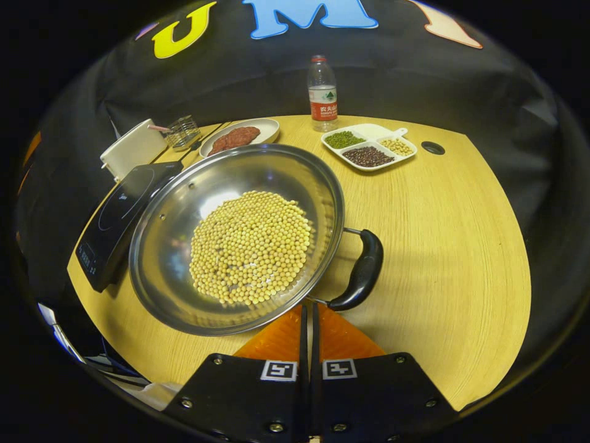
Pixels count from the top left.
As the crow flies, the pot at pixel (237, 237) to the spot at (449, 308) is 26.9 cm.
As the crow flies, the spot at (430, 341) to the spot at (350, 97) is 59.0 cm.
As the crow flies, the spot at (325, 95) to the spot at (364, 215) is 30.6 cm.
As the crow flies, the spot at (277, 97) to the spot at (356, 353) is 64.8 cm.
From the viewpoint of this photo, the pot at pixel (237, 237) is 24.0 cm away.
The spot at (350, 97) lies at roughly 41.8 cm from the camera.
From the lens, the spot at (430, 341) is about 13.0 cm away.
